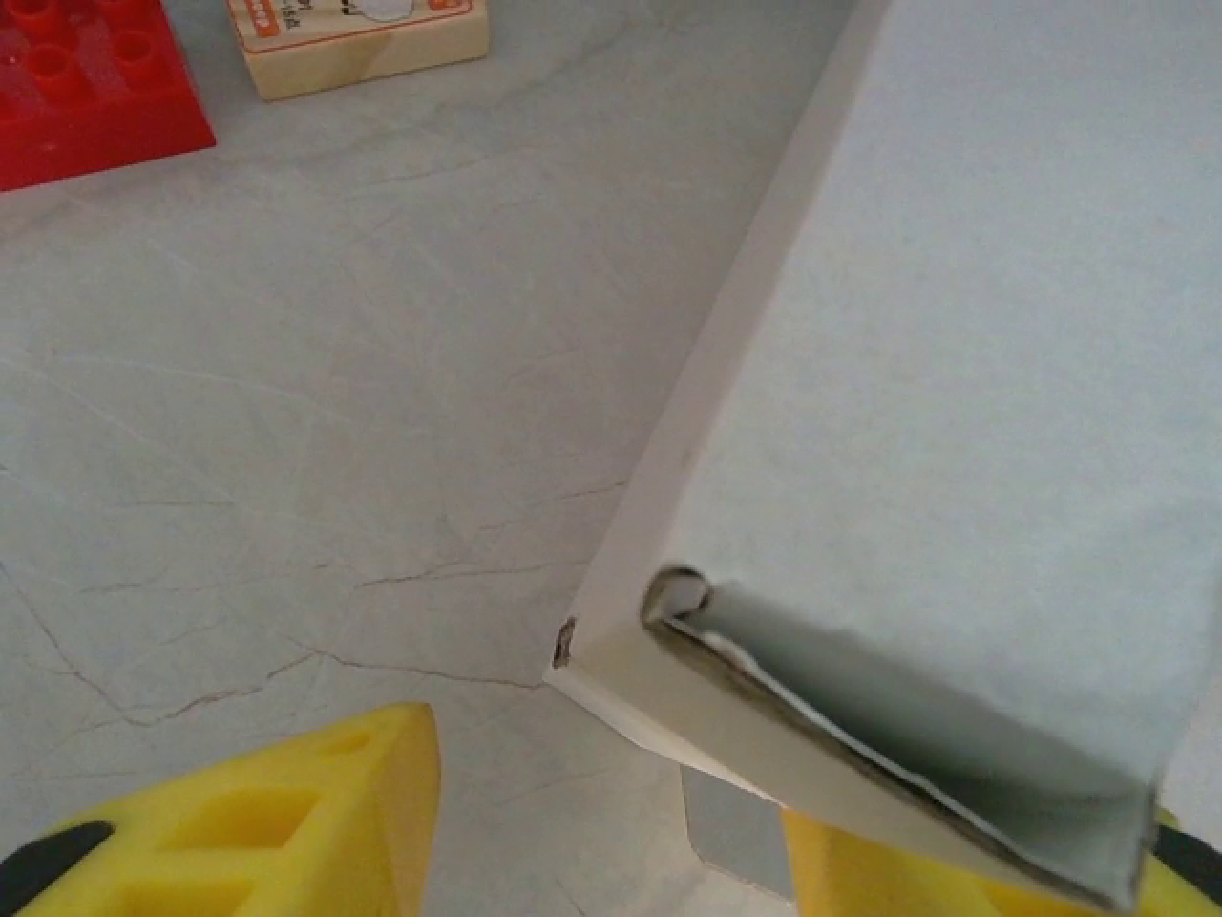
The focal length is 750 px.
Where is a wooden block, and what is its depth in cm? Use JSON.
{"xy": [302, 46], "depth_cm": 17.5}
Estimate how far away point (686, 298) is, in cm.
18.8
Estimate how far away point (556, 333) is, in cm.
17.9
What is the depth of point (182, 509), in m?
0.155
